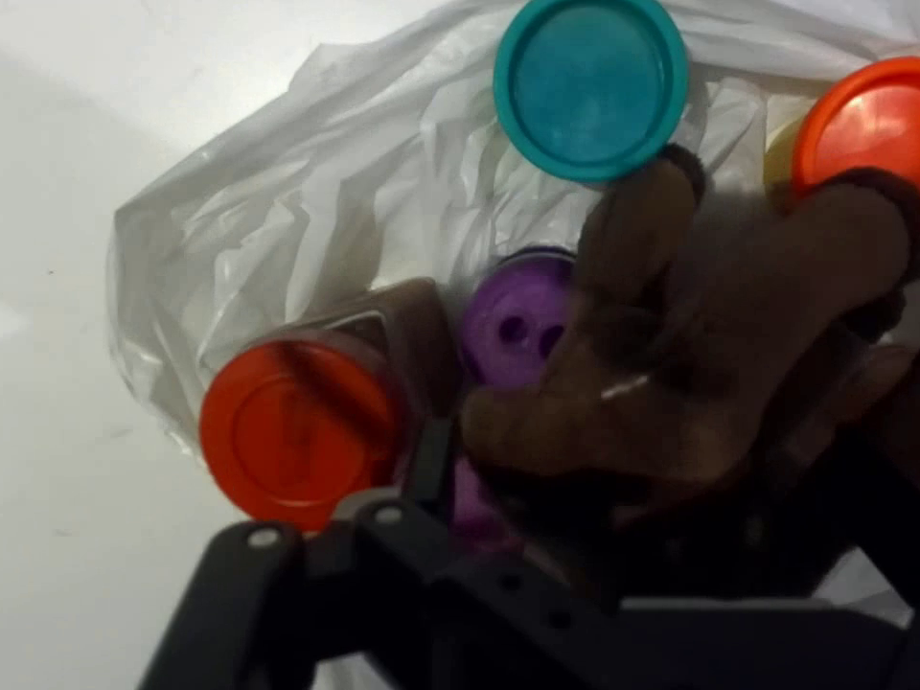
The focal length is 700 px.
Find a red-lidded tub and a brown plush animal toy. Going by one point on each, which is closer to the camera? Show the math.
Red-lidded tub: at (902, 135), depth ≈ 18.8 cm
Brown plush animal toy: at (721, 402), depth ≈ 13.6 cm
Compare the depths: 13.6 < 18.8
Closer to the camera: brown plush animal toy
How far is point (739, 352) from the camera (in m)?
0.136
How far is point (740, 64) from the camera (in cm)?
20.4
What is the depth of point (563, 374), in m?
0.149
